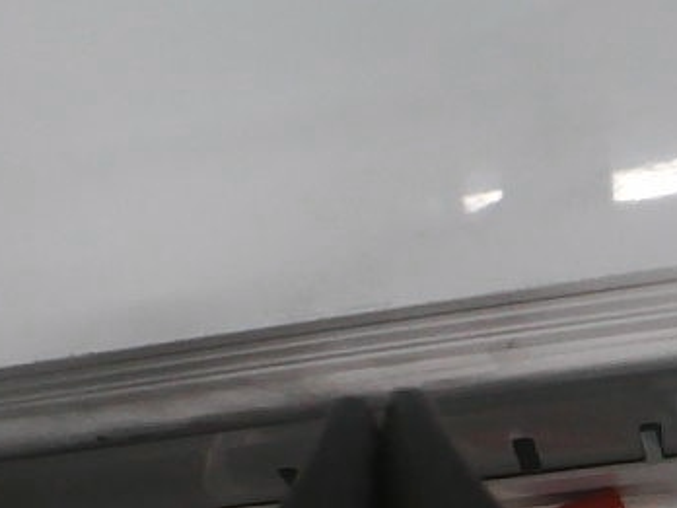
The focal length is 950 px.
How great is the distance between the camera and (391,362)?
0.639 feet

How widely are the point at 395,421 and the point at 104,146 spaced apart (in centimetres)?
12.1

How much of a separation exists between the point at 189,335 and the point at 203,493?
15.6 centimetres

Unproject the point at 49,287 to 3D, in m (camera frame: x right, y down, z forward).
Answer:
(-0.063, 0.007, 0.212)

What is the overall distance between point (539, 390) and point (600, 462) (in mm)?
142

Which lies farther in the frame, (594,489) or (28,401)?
(594,489)

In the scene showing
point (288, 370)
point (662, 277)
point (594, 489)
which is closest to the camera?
point (662, 277)

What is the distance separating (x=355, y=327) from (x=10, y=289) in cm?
7.8

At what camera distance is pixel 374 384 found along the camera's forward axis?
0.20 metres

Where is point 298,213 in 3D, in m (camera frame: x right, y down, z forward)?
(-0.008, -0.008, 0.197)

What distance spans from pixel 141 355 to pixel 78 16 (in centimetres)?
7.3

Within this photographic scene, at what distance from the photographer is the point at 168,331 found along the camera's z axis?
0.683 ft

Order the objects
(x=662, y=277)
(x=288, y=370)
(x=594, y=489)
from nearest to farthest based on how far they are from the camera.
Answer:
(x=662, y=277)
(x=288, y=370)
(x=594, y=489)

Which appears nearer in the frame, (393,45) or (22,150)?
(393,45)

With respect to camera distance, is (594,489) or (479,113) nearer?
(479,113)

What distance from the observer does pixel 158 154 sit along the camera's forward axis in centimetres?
20.2

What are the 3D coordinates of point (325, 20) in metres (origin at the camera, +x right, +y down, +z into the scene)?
(-0.003, -0.047, 0.189)

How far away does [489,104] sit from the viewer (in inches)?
7.24

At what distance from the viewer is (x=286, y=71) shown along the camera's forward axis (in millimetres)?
192

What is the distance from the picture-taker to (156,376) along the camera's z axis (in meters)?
0.21

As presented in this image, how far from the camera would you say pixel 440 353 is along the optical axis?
0.631ft

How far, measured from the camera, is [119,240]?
0.21 meters

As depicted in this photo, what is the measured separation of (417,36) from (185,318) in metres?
0.08
